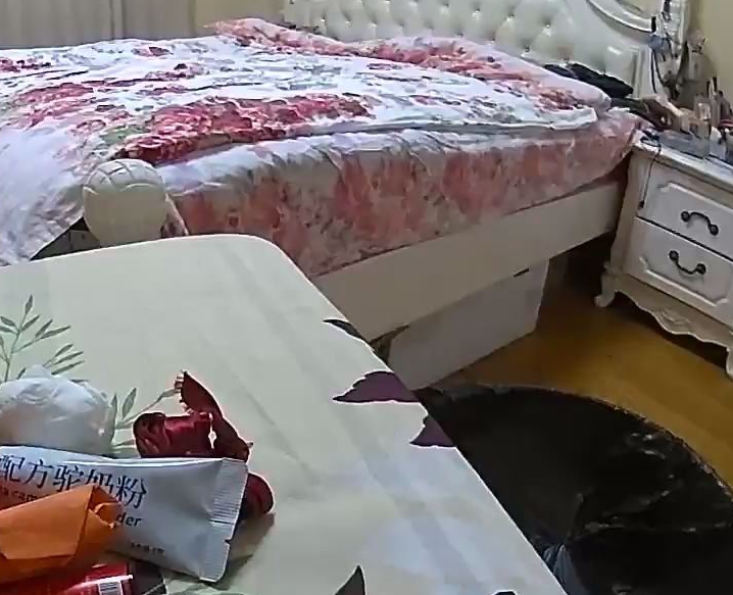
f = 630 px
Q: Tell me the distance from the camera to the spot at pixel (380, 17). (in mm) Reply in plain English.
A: That's 2651 mm.
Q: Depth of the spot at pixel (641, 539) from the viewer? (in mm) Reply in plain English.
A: 424 mm or so.
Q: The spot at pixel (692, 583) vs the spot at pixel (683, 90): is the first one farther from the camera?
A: Nope.
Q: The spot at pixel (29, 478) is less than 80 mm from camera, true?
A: Nope.
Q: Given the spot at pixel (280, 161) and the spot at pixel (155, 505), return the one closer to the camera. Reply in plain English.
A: The spot at pixel (155, 505) is closer to the camera.
